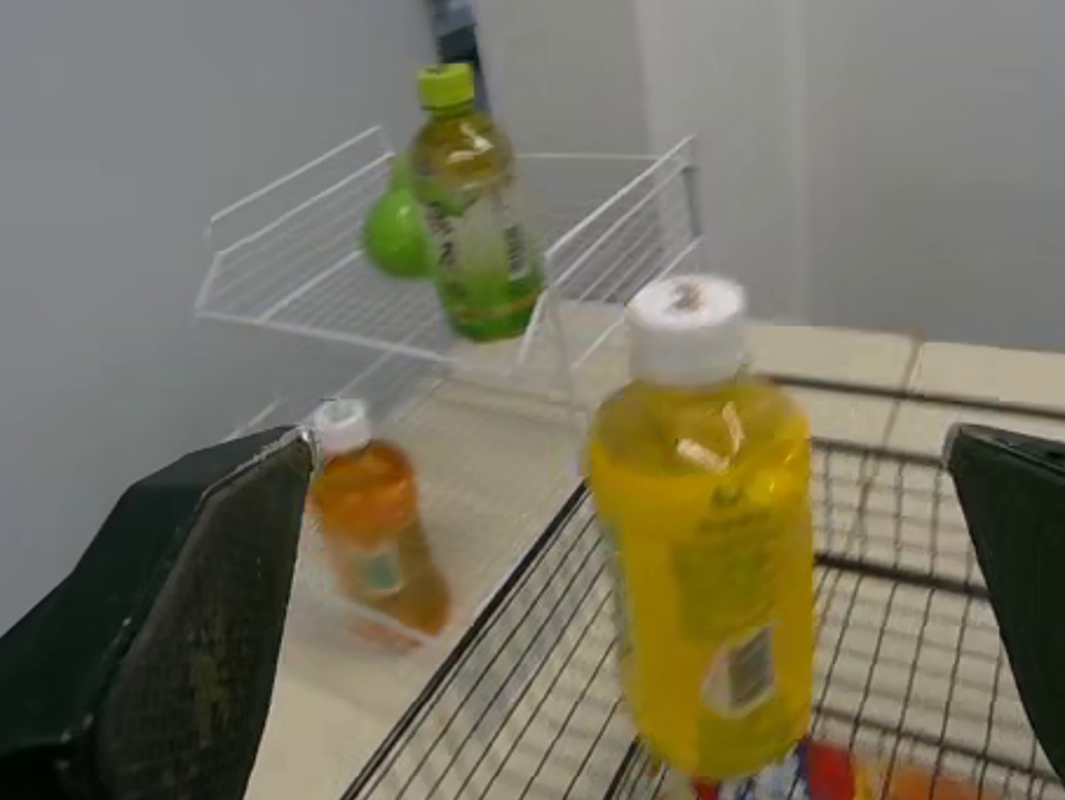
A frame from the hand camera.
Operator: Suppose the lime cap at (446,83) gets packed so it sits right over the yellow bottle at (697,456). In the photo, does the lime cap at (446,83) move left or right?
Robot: right
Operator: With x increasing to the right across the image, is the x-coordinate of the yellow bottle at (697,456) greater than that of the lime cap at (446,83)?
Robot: yes
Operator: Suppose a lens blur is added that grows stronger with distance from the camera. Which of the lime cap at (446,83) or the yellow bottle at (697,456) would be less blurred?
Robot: the yellow bottle
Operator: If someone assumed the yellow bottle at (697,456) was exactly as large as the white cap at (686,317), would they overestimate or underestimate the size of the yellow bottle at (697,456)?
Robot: underestimate
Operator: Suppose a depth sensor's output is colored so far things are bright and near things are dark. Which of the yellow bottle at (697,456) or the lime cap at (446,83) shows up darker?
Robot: the yellow bottle
